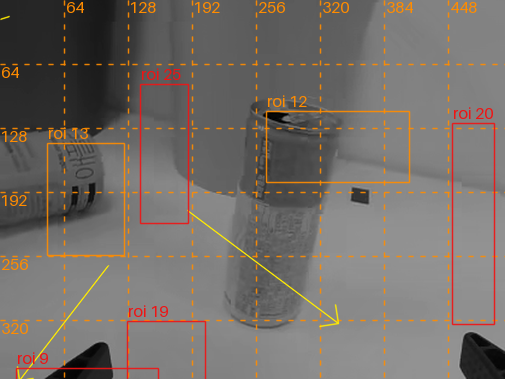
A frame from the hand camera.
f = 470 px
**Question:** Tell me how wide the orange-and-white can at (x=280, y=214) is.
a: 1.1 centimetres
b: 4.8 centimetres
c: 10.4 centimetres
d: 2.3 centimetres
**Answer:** b

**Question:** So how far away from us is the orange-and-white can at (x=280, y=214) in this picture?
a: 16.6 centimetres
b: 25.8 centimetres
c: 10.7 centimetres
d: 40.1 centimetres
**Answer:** b

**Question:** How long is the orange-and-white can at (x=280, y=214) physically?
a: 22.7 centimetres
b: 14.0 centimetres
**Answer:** b

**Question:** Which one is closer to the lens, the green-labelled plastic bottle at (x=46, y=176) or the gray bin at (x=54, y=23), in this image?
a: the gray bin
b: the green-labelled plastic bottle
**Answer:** b

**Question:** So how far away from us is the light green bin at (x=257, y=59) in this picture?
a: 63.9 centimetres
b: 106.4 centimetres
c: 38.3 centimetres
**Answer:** c

